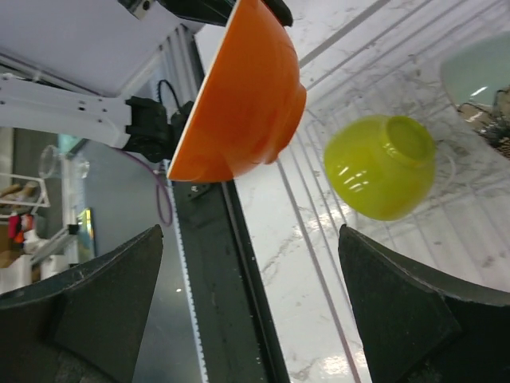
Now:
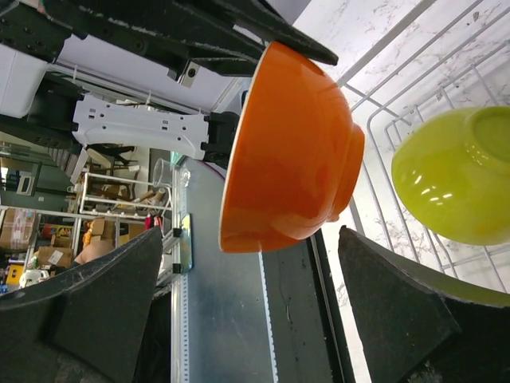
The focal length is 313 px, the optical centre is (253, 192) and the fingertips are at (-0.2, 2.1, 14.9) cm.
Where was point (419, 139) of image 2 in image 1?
[346, 137]
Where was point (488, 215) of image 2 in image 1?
[394, 196]
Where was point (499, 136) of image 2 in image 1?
[404, 137]
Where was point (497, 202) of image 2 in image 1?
[400, 186]
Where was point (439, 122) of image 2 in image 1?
[361, 124]
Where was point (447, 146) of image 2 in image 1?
[368, 143]
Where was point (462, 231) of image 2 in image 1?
[374, 210]
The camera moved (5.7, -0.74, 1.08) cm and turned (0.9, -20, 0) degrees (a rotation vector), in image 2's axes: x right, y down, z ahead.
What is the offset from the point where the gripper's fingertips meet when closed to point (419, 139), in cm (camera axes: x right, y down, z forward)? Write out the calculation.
Same point in image 1: (346, 137)
Lens distortion: small
With the camera's turn undone = (346, 137) rotated by (-0.9, 20, 0) degrees = (484, 132)
Shift in x = 484 - 419 = 65 px
Pixels from centre = 484 - 253 = 231 px
Depth = (focal length · move right - pixels from centre · move ahead) / shift = (313 · 5.7 - 231 · 1.08) / 65 = (1784.1 - 249.48) / 65 = 1534.62 / 65 = 23.6 cm
Right of the camera = (x - centre x) · depth / focal length = (419 - 253) · 23.6 / 313 = 12.5 cm
Down from the camera = (y - centre y) · depth / focal length = (139 - 192) · 23.6 / 313 = -4.0 cm
From the fingertips = (right, down, depth) - fingertips = (12.5, -4.0, 23.6) - (-0.2, 2.1, 14.9) = (12.7, -6.1, 8.7) cm
Would closing now pinch that exact spot? no
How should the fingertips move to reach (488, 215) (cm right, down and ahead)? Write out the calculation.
Same point in image 1: (394, 196)
Lens distortion: small
With the camera's turn undone = (394, 196) rotated by (-0.9, 20, 0) degrees = (558, 203)
Shift in x = 558 - 488 = 70 px
Pixels from centre = 558 - 253 = 305 px
Depth = (focal length · move right - pixels from centre · move ahead) / shift = (313 · 5.7 - 305 · 1.08) / 70 = (1784.1 - 329.4) / 70 = 1454.7 / 70 = 20.8 cm
Right of the camera ≈ 15.8 cm
Down from the camera ≈ 1.5 cm
From the fingertips = (right, down, depth) - fingertips = (15.8, 1.5, 20.8) - (-0.2, 2.1, 14.9) = (16.0, -0.6, 5.9) cm
Would closing now pinch that exact spot? no
